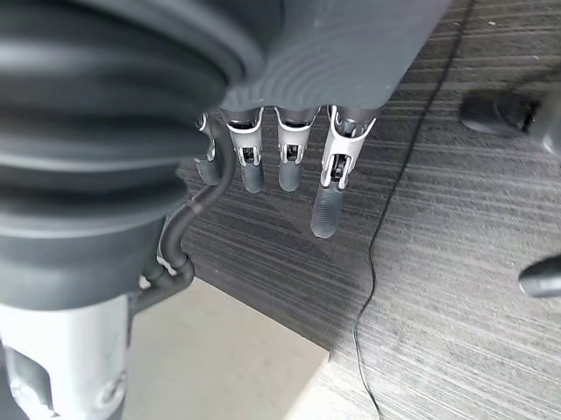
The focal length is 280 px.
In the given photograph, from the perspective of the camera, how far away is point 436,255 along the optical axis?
58.3 centimetres

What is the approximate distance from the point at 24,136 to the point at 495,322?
2.411ft

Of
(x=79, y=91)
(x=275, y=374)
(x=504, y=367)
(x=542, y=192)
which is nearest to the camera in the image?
(x=79, y=91)

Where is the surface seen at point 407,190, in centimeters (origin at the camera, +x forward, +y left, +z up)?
(58.2, -29.4, 7.1)

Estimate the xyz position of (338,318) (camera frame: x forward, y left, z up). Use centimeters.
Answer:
(77.8, -20.1, -26.9)

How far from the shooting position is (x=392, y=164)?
1.918 feet

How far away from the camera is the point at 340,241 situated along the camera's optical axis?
2.325 ft

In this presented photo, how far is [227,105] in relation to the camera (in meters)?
0.08

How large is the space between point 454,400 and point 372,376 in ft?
0.62

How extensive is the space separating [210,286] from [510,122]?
989mm

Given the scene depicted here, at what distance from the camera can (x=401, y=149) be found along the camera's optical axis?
1.857 ft

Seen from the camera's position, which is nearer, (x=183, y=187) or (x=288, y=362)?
(x=183, y=187)

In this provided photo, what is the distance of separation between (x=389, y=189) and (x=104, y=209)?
0.63 meters

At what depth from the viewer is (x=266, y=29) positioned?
0.05 meters

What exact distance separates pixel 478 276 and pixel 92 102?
26.87 inches

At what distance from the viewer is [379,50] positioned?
70 millimetres

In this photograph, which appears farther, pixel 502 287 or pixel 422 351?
pixel 422 351

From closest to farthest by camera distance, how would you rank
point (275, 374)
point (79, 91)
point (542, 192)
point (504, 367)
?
1. point (79, 91)
2. point (542, 192)
3. point (504, 367)
4. point (275, 374)

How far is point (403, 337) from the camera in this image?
2.218ft

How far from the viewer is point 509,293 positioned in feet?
1.71

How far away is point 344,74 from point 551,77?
565mm

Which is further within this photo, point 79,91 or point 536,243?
point 536,243

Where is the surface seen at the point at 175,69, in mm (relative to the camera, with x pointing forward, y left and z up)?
(48, 16, 27)
